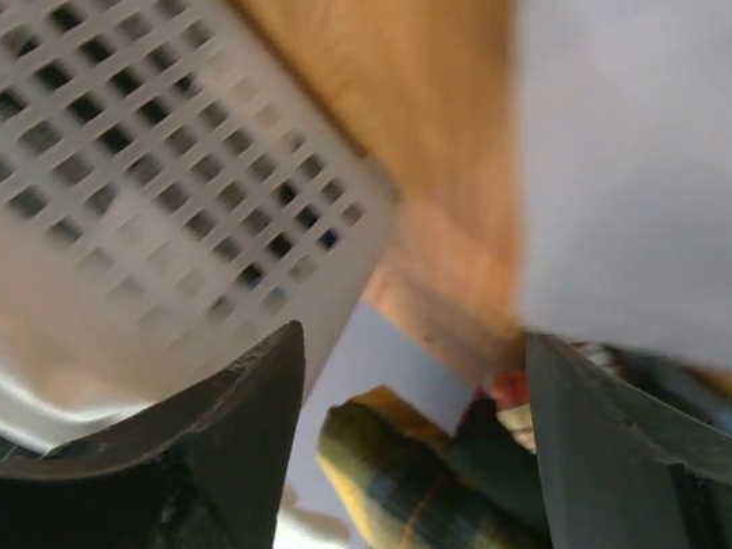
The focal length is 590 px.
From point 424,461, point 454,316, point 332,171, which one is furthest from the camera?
point 454,316

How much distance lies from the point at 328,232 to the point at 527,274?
67 mm

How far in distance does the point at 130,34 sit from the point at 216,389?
117 mm

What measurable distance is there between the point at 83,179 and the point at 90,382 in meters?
0.05

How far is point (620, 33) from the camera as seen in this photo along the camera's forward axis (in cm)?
9.4

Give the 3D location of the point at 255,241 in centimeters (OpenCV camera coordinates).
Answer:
(-3.3, -1.0, 18.1)

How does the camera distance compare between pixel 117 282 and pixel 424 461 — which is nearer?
pixel 117 282

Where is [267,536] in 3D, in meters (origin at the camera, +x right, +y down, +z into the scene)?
(-0.019, 0.051, 0.117)

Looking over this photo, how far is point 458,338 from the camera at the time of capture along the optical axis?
1.016 feet

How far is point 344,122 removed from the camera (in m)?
0.21

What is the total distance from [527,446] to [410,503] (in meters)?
0.07

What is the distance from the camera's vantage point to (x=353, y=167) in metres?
0.20

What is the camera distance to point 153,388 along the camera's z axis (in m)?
0.16

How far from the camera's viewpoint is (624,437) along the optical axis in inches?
3.09

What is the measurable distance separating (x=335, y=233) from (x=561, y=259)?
7.4cm

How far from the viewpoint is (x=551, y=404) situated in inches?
4.75

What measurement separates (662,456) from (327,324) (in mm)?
139

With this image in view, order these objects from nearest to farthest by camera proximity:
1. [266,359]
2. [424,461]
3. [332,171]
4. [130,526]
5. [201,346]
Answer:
[130,526], [266,359], [201,346], [332,171], [424,461]

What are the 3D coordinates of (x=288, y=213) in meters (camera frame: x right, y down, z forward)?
(-0.024, -0.019, 0.187)

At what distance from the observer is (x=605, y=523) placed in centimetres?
8.7

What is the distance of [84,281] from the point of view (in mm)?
156

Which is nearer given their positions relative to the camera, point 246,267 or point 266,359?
point 266,359

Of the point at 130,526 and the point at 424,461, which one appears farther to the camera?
the point at 424,461
